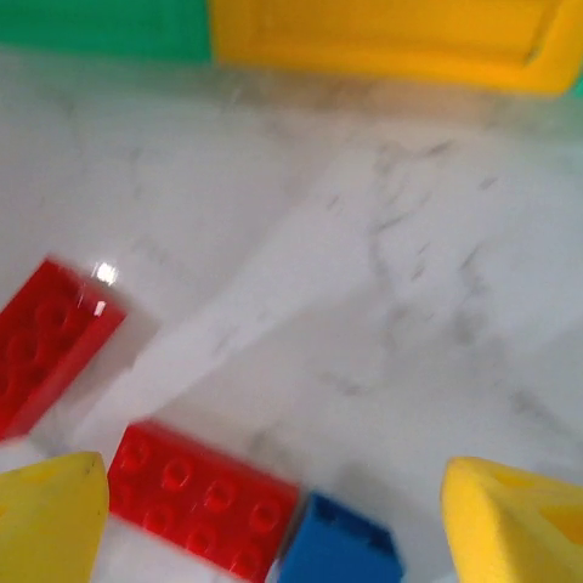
To place the blue brick located at column 339, row 553 at the flat red brick located at column 202, row 498, which direction across the image would it travel, left or right?

left

Hey, if I nudge the gripper 6 centimeters forward, are the fingertips going to end up past the blue brick located at column 339, row 553? Answer yes or no.

yes

Would the fingertips overshoot the flat red brick located at column 202, row 498 if the gripper advanced 3 centimeters? Answer yes or no.

no

